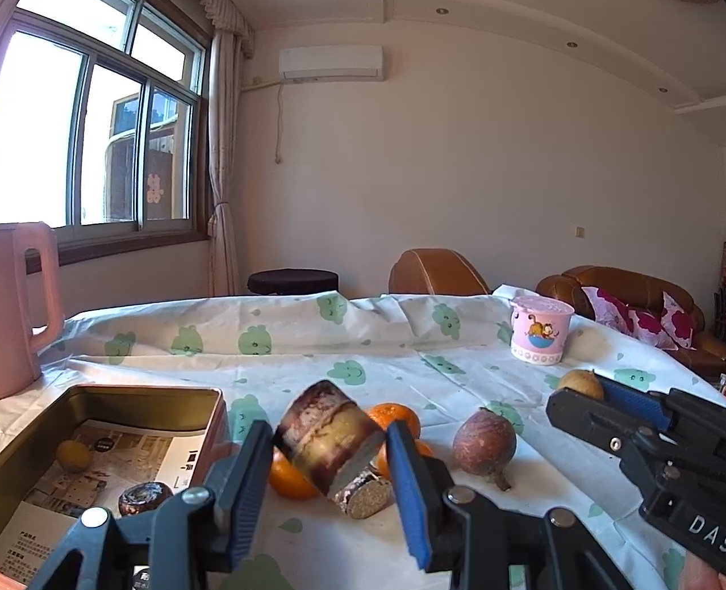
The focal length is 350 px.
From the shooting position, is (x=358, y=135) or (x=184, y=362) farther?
(x=358, y=135)

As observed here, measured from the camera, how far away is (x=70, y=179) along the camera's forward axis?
1.027 meters

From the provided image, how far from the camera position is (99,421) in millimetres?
228

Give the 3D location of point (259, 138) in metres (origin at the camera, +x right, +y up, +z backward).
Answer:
(-0.773, 1.254, -2.449)

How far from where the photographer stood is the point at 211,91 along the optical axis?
1950 millimetres

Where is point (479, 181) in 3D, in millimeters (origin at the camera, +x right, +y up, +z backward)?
(898, 888, -2478)

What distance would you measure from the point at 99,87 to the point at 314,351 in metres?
1.763

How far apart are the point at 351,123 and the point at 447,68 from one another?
0.941m

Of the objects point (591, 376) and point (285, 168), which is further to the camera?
point (285, 168)

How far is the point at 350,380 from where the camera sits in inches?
14.89

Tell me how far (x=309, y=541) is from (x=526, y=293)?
0.605m

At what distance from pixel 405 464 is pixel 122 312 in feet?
1.578

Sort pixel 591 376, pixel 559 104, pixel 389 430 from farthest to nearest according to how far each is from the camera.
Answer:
pixel 559 104
pixel 591 376
pixel 389 430

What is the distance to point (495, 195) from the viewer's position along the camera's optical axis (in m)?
2.493

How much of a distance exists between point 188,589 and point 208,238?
8.186ft

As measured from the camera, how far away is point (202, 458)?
0.164 meters

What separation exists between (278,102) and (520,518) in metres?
2.905

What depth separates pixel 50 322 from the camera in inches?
11.99

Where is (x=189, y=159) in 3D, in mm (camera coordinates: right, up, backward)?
(-1145, 969, -2037)

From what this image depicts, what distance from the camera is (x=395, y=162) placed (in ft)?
8.130

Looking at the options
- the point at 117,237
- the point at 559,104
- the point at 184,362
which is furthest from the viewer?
the point at 559,104

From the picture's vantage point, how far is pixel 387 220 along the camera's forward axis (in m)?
2.557

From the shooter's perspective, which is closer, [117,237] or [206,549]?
[206,549]
